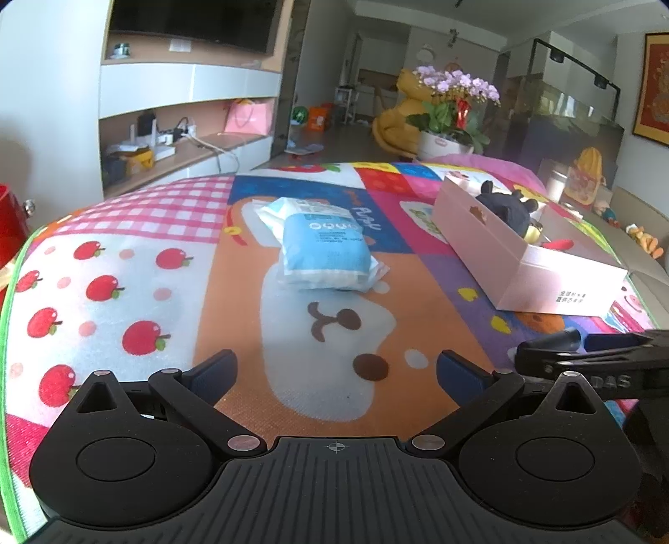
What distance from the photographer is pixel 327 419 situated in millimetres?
151

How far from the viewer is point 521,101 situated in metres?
2.038

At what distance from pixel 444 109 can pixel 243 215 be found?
1217mm

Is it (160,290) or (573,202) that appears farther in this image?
(573,202)

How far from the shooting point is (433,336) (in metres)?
0.219

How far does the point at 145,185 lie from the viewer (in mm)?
1111

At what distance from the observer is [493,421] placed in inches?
2.74

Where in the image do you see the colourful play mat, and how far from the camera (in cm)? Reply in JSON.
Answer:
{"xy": [138, 260], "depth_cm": 22.6}

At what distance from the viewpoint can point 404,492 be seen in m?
0.046

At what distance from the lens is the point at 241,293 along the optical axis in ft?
0.730

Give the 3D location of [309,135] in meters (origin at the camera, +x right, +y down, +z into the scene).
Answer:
(-0.312, -1.659, 3.441)

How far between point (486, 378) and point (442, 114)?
1.380 m

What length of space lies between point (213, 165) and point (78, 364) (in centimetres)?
167.1

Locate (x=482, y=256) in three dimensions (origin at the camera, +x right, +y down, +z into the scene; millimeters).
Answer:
(145, -20, 286)

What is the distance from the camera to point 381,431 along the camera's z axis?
14.9 centimetres

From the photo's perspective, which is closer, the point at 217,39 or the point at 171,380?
the point at 171,380

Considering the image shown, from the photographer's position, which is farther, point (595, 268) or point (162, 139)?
point (162, 139)

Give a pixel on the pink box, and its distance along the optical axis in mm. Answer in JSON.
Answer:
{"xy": [523, 260], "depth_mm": 229}

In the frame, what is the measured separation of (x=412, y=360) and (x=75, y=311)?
0.237 m
